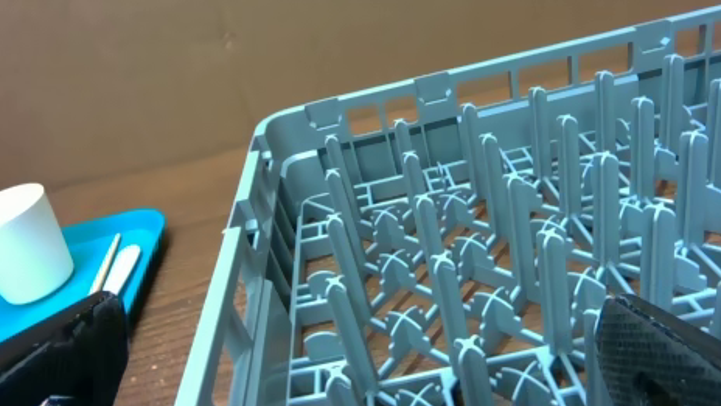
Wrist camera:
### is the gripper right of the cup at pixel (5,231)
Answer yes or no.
yes

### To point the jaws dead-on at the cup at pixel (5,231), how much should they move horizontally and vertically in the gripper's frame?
left: 11.2 in, down: 6.3 in

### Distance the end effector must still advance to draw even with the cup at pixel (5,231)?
about 10.0 in

